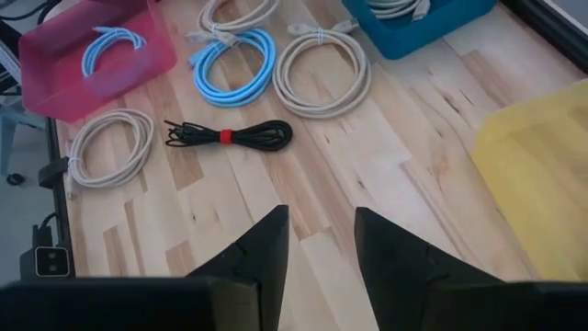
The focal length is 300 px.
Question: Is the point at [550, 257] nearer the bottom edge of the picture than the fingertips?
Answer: Yes.

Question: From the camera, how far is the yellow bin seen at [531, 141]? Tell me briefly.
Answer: Roughly 34.4 cm from the viewpoint.

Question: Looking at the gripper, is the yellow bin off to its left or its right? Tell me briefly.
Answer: Going by the photo, right.

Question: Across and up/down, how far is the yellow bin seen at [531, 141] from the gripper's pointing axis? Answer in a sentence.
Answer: Move the gripper 26.6 cm right and 3.6 cm down.

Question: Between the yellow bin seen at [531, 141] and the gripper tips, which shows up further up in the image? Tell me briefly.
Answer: The yellow bin seen at [531, 141] is further up in the image.

